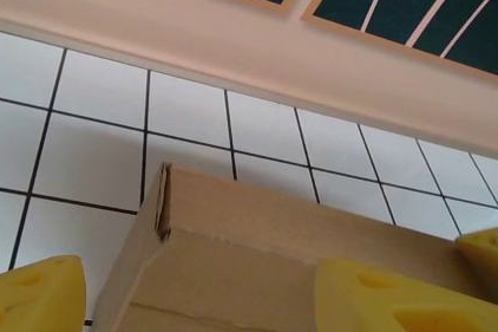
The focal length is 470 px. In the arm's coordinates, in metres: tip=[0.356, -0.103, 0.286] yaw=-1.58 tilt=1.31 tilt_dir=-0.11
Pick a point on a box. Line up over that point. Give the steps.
Box: at (289, 260)
Spot straight below the gripper: below the image
Gap right in the image: about 0.100 m
Gap up in the image: about 0.086 m
Image right, in the arm's axes = (cos(yaw), sin(yaw)) = (cos(-1.58), sin(-1.58)) = (-0.009, -1.000)
Image up, in the arm's axes = (-sin(yaw), cos(yaw)) = (1.000, -0.009)
Move = gap right * image right + gap up * image up = 0.100 * (-0.009, -1.000) + 0.086 * (1.000, -0.009) = (0.085, -0.101) m
Target = tip + move = (0.356, -0.103) + (0.085, -0.101) = (0.441, -0.204) m
Distance to move = sqrt(0.085^2 + (-0.101)^2) = 0.132 m
Already lined up (within 0.02 m)? 0.132 >= 0.02, so no
